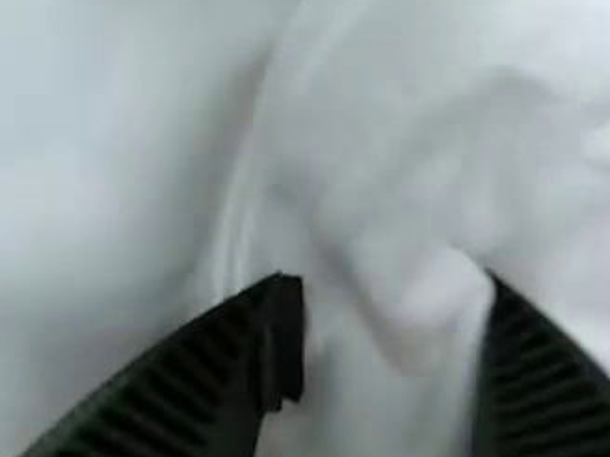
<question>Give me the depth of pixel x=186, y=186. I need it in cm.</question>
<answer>That's 17.7 cm.</answer>
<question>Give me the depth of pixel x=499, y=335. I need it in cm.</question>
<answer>That's 11.7 cm.</answer>
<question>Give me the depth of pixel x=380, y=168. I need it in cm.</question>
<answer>That's 14.8 cm.</answer>
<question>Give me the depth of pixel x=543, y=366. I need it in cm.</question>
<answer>That's 10.9 cm.</answer>
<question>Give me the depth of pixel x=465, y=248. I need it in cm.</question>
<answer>That's 14.2 cm.</answer>
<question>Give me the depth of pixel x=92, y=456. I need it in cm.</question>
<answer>That's 9.6 cm.</answer>
